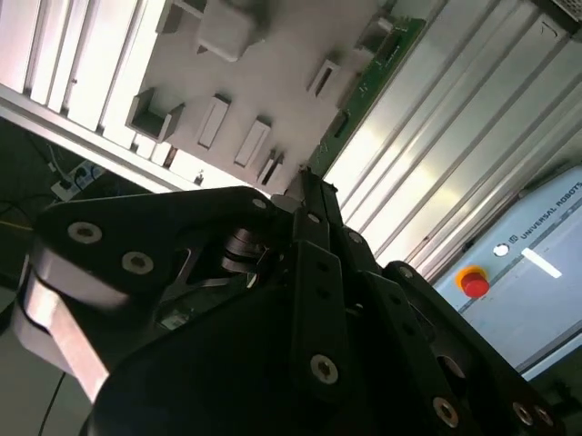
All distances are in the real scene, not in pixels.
The distance separating point (235, 300) and point (472, 390) is roughly 6.7 centimeters.
Along the camera's viewing axis, point (163, 106) is 37.4 centimeters out.
Depth comparison of point (235, 300) and point (174, 84): the farther is point (174, 84).
